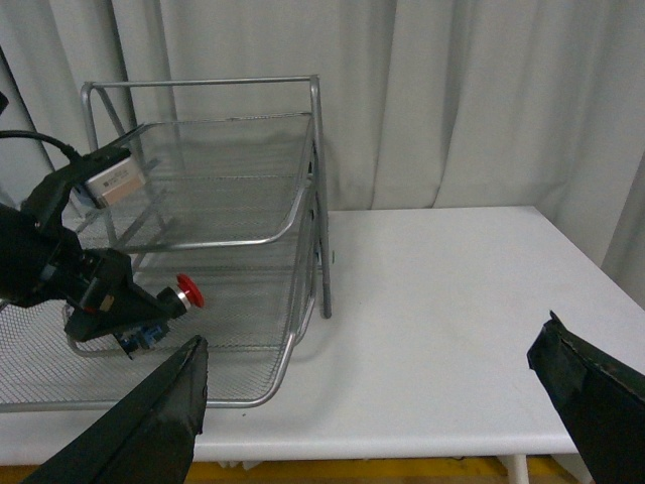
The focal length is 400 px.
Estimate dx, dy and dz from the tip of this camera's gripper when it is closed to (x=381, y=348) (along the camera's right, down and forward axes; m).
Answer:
(0.059, 0.093, 0.358)

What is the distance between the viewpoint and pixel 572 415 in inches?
3.39

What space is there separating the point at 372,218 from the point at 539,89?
1.092ft

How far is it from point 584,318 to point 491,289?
0.366ft

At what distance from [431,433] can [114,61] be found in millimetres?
644

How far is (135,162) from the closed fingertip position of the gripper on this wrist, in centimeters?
27.2

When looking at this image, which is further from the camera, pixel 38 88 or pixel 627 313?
pixel 38 88

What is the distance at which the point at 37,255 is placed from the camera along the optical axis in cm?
25.7

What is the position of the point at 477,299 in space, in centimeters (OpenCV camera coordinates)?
(20.4, 7.0, 52.9)

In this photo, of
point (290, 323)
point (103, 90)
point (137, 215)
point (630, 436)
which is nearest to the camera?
point (630, 436)

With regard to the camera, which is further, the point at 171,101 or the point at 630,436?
the point at 171,101

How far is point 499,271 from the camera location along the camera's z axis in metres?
0.580

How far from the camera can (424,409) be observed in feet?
1.269

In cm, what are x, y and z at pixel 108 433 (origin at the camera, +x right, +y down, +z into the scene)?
(-3.7, 3.2, 6.8)

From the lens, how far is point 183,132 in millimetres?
637

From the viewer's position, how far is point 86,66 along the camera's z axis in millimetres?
579

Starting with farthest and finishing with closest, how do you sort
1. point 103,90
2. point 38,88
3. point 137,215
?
point 38,88
point 103,90
point 137,215

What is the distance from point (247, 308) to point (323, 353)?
12.2 cm

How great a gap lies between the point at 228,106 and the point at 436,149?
34.9 cm

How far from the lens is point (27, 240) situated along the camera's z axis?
252mm

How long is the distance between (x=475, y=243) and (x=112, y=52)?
623 millimetres

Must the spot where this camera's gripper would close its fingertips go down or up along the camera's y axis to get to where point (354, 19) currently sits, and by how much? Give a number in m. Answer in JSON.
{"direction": "up", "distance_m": 0.341}

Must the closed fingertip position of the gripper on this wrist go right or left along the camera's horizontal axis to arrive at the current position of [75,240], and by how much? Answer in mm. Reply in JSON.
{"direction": "left", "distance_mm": 185}

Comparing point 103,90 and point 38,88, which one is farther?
point 38,88

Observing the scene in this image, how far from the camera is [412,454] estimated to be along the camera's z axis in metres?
0.357

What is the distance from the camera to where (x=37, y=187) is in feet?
0.910

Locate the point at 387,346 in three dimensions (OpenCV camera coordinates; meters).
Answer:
(0.074, 0.114, 0.461)
